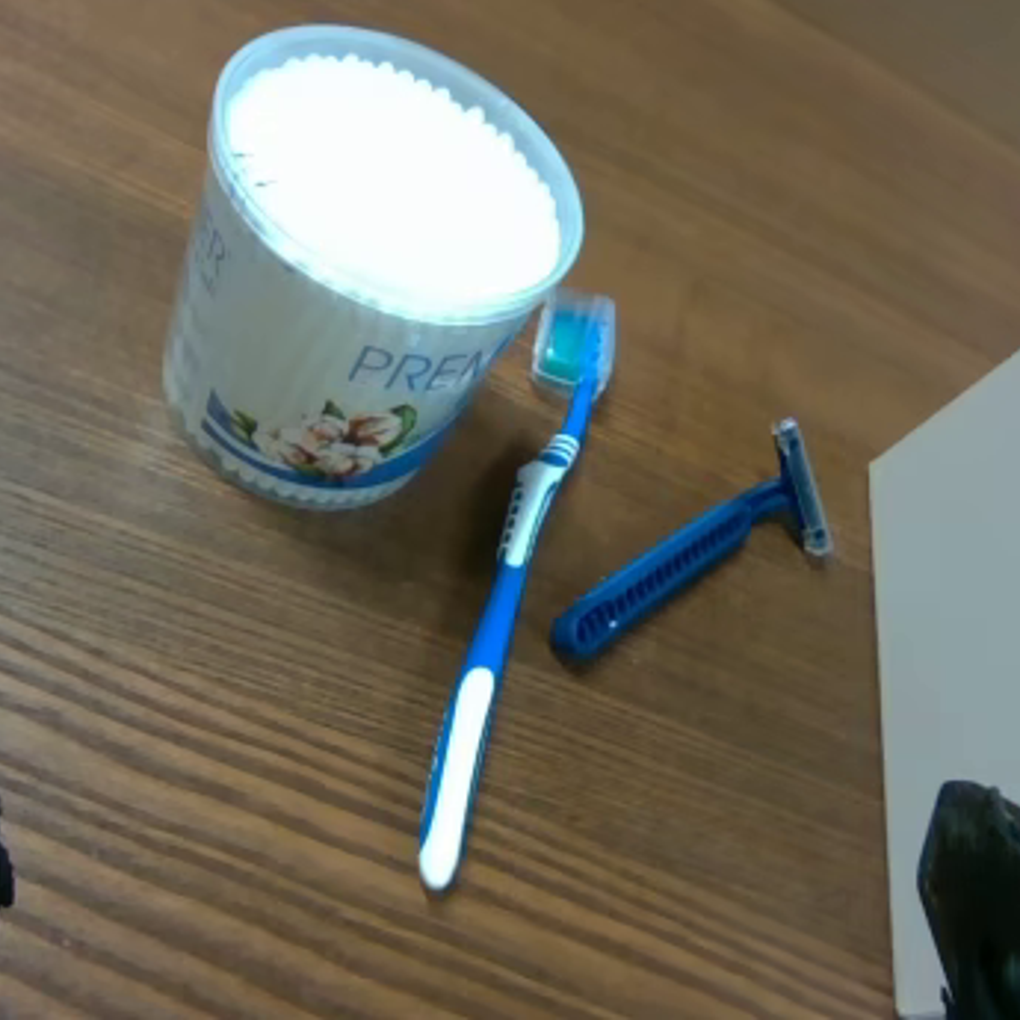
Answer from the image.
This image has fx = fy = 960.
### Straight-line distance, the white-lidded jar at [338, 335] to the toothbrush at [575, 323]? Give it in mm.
135 millimetres.

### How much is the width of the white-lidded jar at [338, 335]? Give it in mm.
70 millimetres.

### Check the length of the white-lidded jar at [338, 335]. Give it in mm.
109 millimetres.

